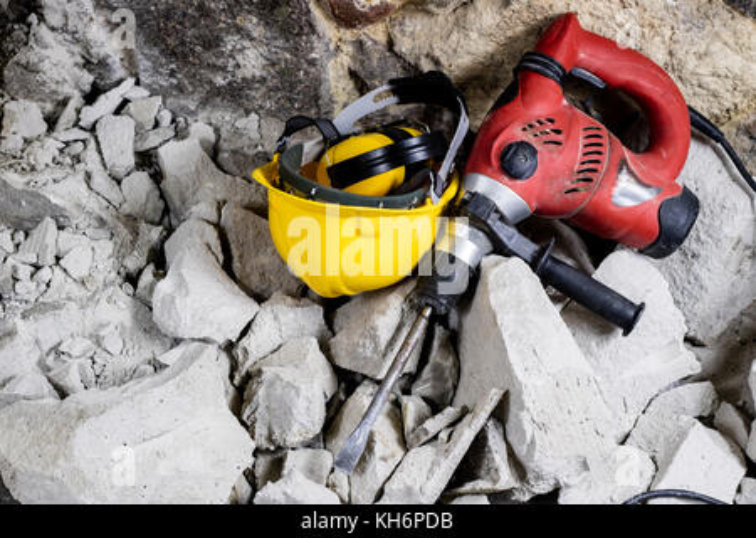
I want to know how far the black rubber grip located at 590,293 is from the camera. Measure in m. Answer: Around 1.247 meters
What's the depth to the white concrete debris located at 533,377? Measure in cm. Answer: Around 115.3 centimeters
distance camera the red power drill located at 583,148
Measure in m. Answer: Around 1.256 meters
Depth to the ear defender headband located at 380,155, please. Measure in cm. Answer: Around 120.6 centimeters
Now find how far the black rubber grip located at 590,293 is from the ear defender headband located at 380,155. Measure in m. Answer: Around 0.297 meters
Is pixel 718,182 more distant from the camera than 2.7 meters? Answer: No
